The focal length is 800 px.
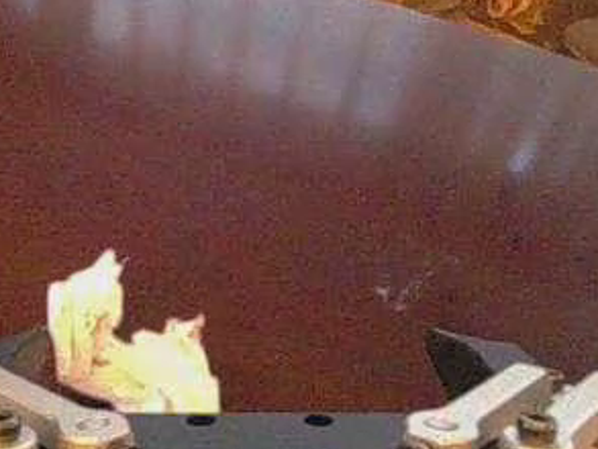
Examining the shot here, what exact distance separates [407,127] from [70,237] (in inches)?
6.47

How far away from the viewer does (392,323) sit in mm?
271

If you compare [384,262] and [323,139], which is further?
[323,139]

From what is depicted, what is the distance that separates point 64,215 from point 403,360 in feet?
0.42

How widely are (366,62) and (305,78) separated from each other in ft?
0.13

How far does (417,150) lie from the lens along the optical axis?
1.157ft

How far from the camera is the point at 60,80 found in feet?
1.15

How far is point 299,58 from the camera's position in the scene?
39.7 centimetres

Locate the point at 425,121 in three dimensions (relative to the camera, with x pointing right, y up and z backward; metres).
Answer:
(0.057, 0.048, -0.371)

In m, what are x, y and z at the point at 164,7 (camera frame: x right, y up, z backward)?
(-0.071, 0.116, -0.413)

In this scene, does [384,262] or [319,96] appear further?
[319,96]

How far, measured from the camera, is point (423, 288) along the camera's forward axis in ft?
0.94

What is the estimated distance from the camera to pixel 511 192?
0.34m

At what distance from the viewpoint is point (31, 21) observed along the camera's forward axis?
1.250ft

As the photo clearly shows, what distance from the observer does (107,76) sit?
1.170ft

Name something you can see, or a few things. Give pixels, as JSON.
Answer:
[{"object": "small crumpled white paper wad", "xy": [135, 354]}]

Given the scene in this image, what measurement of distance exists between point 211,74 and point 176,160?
0.07 m

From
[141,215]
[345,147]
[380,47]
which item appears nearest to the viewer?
[141,215]
